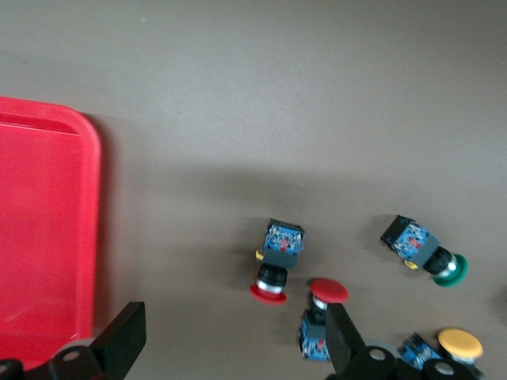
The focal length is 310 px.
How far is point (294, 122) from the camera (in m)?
0.304
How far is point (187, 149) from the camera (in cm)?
30.4
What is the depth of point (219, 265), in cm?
32.5
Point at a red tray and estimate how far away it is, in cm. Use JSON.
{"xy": [50, 146], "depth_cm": 29.6}
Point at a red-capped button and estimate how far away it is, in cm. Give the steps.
Location: (328, 290)
Opposite edges: (310, 290), (347, 290)
Apparent size = 347 - 310 = 37 px
Actual size ~ 3.9 cm
Distance = focal length * actual size / apparent size = 310 * 3.9 / 37 = 32.7 cm
